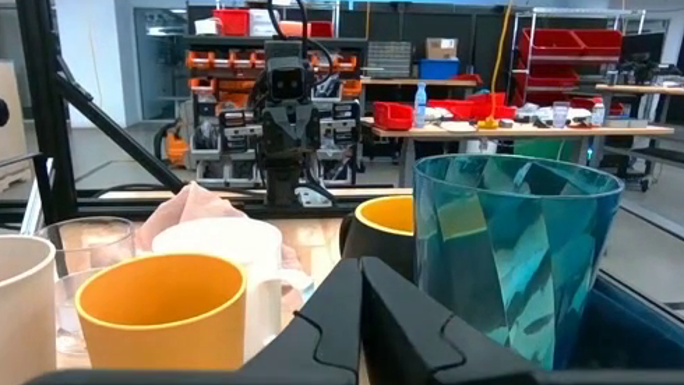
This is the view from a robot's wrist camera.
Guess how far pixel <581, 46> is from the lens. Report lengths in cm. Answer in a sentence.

The distance between the lens and pixel <581, 46> is 490.1 cm.

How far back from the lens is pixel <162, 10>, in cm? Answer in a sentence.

Pixel <162, 10> appears at a camera distance of 509.4 cm.

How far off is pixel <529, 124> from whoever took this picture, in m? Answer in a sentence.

Pixel <529, 124> appears at a camera distance of 2.714 m.

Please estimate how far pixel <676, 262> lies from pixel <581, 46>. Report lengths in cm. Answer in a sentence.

The distance separating pixel <676, 262> and pixel <581, 46> is roughly 291.9 cm.

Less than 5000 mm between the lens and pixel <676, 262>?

Yes.

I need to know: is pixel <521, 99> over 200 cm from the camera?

Yes.

